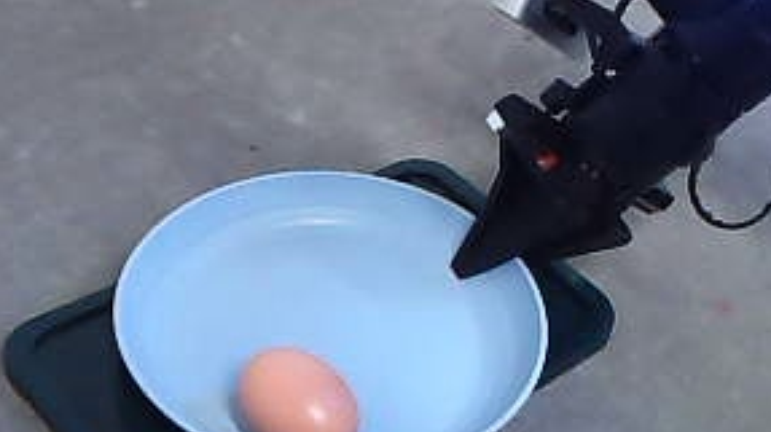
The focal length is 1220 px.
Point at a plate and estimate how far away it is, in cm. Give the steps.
Pixel: (326, 264)
Endpoints: (114, 326), (546, 326)
Size in the image = 546 - 114 = 432 px
Actual size ≈ 20.6 cm
Depth = focal length * actual size / size in the image = 1220 * 20.6 / 432 = 58.2 cm
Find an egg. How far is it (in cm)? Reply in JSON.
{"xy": [296, 403], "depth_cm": 51.6}
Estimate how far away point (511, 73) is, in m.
0.801
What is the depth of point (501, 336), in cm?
60.8
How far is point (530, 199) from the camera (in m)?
0.594
